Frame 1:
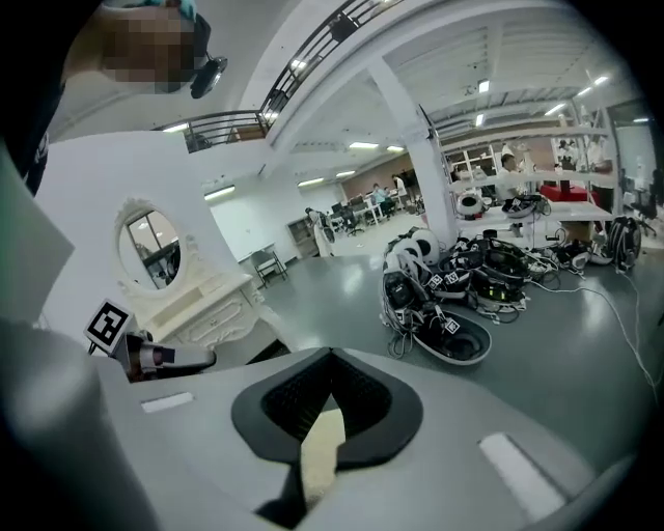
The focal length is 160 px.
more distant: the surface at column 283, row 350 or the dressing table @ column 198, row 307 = the surface at column 283, row 350
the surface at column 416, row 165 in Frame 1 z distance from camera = 1.32m
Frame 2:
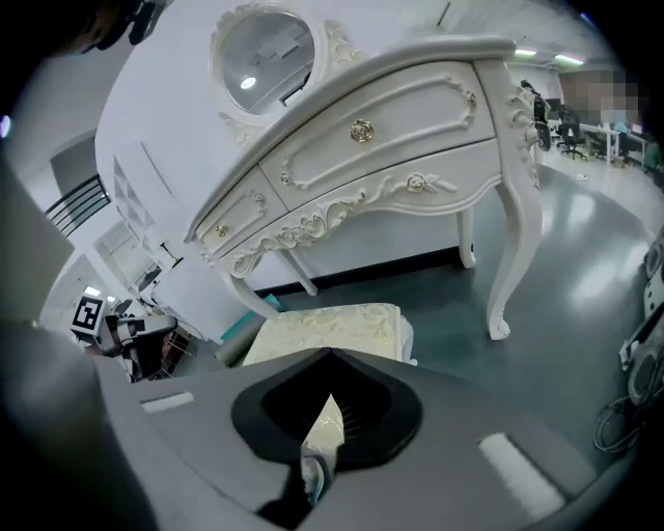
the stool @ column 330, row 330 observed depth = 0.27m
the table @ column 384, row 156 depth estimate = 0.19m
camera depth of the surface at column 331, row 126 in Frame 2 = 0.18m
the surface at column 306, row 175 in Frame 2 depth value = 0.25m
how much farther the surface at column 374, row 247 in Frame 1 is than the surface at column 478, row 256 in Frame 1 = 2.13m
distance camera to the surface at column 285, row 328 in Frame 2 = 0.33m
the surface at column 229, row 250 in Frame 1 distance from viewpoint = 1.00m
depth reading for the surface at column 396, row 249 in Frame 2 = 0.75m
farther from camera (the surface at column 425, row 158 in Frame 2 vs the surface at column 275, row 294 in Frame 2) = the surface at column 275, row 294 in Frame 2
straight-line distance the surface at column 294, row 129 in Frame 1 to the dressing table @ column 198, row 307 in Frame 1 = 2.81m
